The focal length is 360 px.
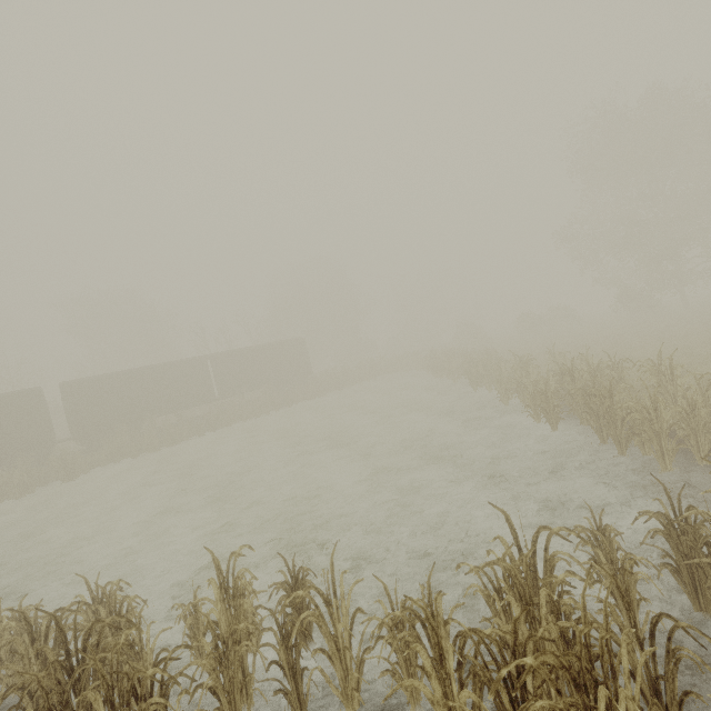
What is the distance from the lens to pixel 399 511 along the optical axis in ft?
28.6

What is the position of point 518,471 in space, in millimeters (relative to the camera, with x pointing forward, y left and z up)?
(9078, -4156, -2965)

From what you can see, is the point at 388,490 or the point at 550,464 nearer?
the point at 550,464

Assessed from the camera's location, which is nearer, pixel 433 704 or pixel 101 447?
pixel 433 704

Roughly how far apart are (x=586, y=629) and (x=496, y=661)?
781 mm

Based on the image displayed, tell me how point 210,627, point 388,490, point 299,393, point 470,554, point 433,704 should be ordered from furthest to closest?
point 299,393, point 388,490, point 470,554, point 210,627, point 433,704

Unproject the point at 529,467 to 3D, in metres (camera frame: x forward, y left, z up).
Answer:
(9.14, -4.47, -2.87)

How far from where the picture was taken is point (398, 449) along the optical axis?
523 inches

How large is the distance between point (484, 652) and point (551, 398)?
798 centimetres

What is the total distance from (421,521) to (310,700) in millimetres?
4216

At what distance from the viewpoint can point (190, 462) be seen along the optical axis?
1950cm

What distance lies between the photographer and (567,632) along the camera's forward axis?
2744 millimetres

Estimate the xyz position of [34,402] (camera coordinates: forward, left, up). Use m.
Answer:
(21.88, 19.72, -2.91)

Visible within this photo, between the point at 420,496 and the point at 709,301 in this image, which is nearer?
the point at 420,496

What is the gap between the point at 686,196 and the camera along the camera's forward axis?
27.7 metres

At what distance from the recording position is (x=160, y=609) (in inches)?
271

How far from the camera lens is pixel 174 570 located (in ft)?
27.5

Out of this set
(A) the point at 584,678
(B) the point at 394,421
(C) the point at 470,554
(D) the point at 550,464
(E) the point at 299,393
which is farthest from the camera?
(E) the point at 299,393

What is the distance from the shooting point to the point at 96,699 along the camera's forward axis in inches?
109

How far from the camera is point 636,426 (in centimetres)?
803
